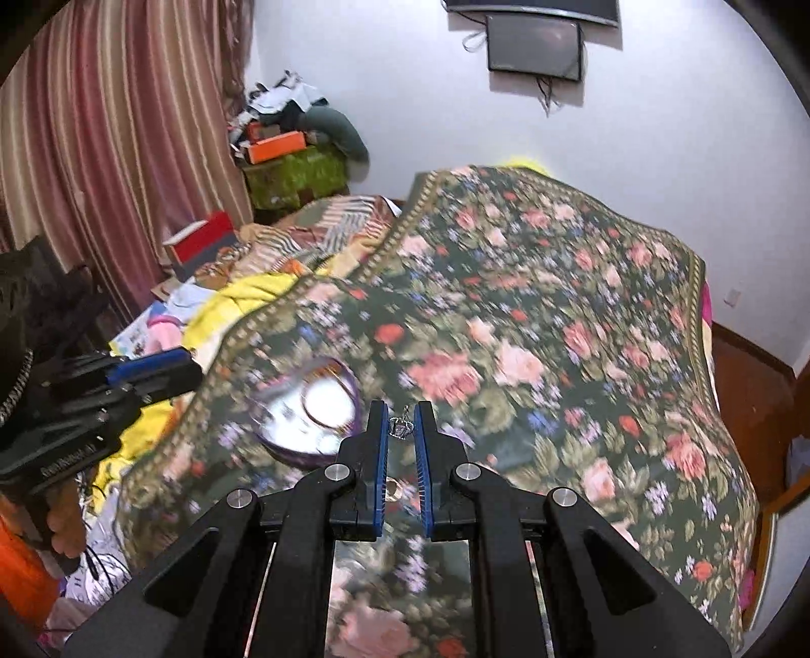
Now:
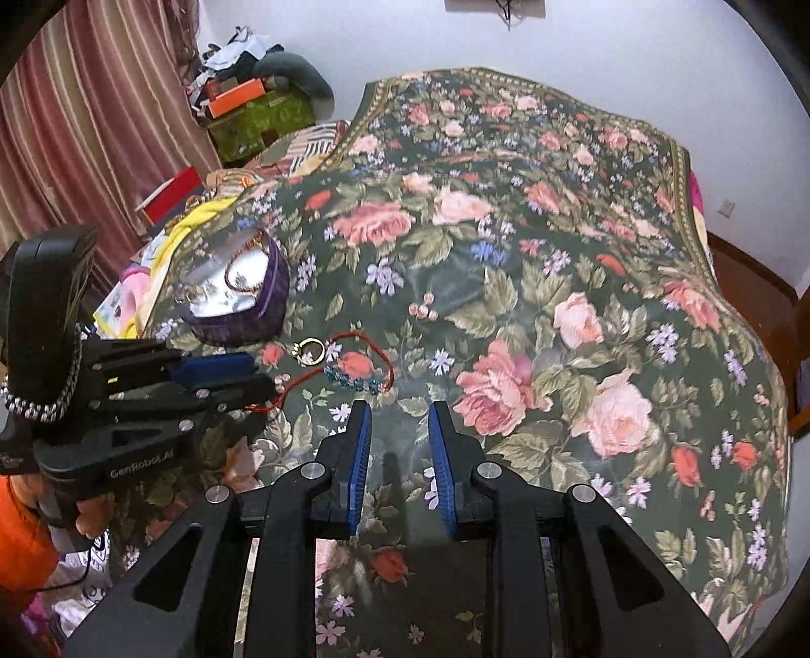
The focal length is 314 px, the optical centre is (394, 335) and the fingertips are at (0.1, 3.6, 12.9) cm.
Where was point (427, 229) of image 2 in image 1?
[491, 388]
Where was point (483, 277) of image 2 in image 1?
[535, 444]
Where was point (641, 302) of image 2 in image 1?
[646, 462]
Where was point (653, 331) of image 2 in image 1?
[651, 488]
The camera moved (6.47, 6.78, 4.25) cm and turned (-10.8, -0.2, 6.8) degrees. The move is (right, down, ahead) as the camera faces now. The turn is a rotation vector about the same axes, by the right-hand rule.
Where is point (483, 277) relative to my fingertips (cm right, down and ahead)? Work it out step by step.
Match in image 1: (535, 444)
Lens distortion: too large to triangulate
Depth by eye ≈ 19.4 cm
Right of the camera ≈ 5.7 cm
Down from the camera ≈ -3.7 cm
Offset = (right, down, depth) - fingertips = (5.7, -3.7, 19.4) - (0.1, 3.6, 12.9) = (5.6, -7.3, 6.5) cm
Between the fingers? no
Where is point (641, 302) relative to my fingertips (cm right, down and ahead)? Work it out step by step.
Match in image 1: (646, 462)
Lens distortion: too large to triangulate
Depth by eye ≈ 15.9 cm
Right of the camera ≈ 16.3 cm
Down from the camera ≈ -2.1 cm
Offset = (right, down, depth) - fingertips = (16.3, -2.1, 15.9) - (0.1, 3.6, 12.9) = (16.2, -5.7, 3.0) cm
Between the fingers? no
